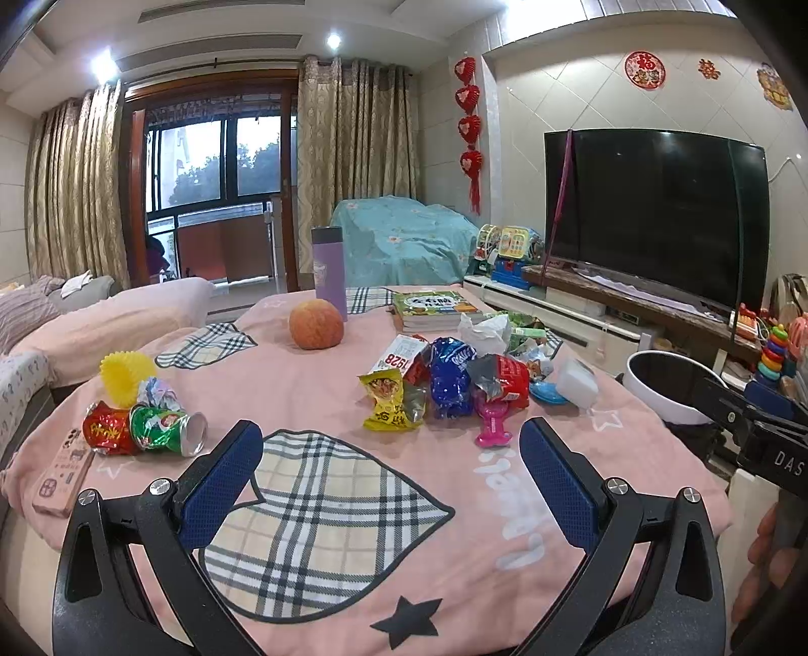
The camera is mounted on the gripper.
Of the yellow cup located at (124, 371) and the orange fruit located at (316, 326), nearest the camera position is the yellow cup.
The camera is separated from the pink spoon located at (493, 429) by 296 mm.
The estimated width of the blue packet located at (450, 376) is 45 mm.
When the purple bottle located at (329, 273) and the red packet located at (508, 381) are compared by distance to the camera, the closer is the red packet.
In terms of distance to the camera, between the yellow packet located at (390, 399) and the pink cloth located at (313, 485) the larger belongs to the yellow packet.
